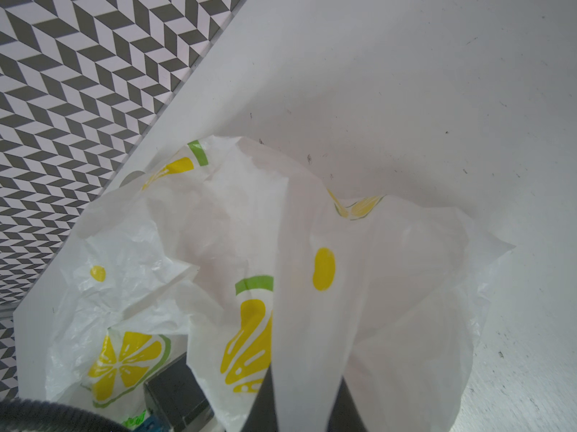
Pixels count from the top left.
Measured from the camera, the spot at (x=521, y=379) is sixteen centimetres away.
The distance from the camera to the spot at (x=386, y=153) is twenty-two centimetres.
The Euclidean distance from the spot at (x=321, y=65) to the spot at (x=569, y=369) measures thirty centimetres.
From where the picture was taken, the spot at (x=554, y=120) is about seventeen centimetres away.
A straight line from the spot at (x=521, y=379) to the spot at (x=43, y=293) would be eighty-one centimetres long.
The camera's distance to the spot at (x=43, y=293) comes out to fifty-three centimetres.
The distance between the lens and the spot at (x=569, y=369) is fifteen centimetres.
